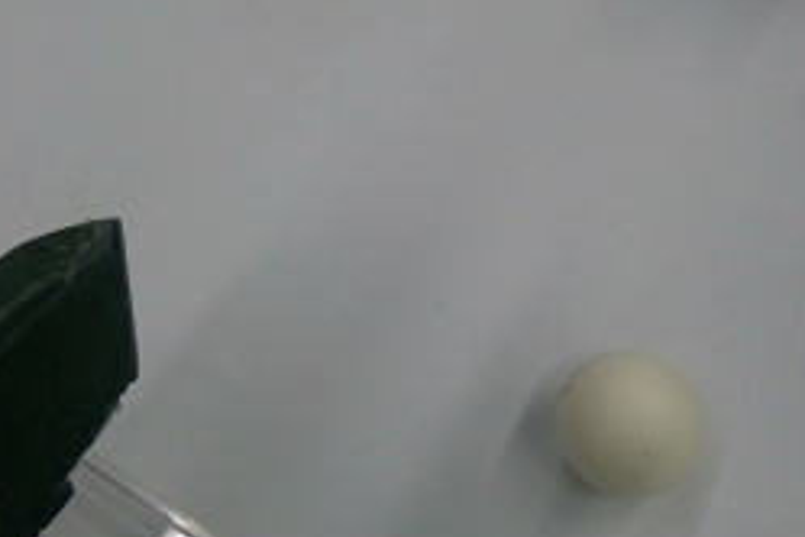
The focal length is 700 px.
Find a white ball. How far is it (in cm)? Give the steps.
Location: (628, 428)
Edges: (557, 423), (699, 423)
Size in the image = 699 - 557 = 142 px
Physical size ≈ 3.8 cm
Depth = focal length · physical size / size in the image = 700 · 3.8 / 142 = 18.7 cm
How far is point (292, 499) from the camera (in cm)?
21.3
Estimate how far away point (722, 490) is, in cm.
21.0
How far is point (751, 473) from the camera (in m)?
0.212
